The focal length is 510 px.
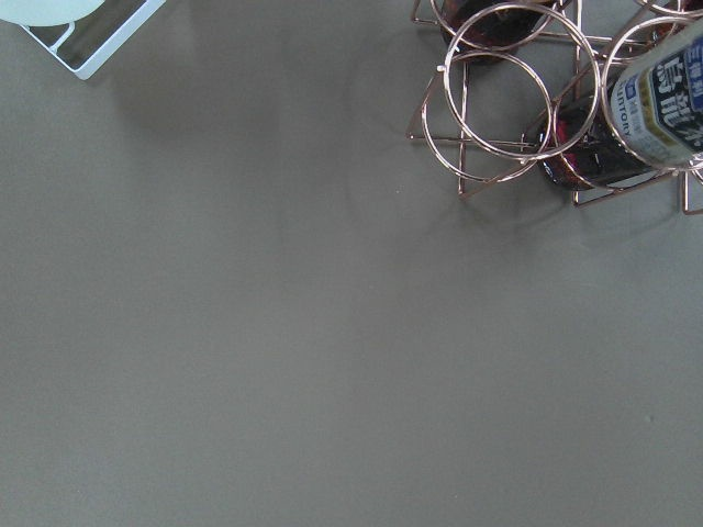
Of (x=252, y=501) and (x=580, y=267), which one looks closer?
(x=252, y=501)

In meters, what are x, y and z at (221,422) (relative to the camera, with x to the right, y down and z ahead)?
(-0.094, 0.112, 0.366)

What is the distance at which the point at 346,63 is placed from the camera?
1.265 ft

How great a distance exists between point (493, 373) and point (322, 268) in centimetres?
14.9

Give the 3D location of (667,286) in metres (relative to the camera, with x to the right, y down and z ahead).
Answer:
(0.242, 0.015, 0.392)

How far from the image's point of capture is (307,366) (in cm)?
37.2

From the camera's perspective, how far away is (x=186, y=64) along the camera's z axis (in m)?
0.377

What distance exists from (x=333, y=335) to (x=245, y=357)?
6.5 centimetres

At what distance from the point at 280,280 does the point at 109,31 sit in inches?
8.60

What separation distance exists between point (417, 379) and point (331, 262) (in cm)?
10.7

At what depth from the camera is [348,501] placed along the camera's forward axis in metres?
0.369

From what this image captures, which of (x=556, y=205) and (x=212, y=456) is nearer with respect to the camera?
(x=212, y=456)

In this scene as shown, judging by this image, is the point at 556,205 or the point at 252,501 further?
the point at 556,205

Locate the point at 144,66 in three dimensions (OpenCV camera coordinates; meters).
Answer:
(-0.153, -0.147, 0.375)

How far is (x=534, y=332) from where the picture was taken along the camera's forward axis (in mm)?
383

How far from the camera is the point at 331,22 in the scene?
38.6cm

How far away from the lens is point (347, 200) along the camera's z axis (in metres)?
0.380

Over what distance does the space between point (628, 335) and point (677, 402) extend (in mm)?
63

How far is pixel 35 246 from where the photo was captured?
0.365 metres

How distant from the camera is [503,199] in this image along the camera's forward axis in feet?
1.272

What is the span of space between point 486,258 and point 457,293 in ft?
0.113
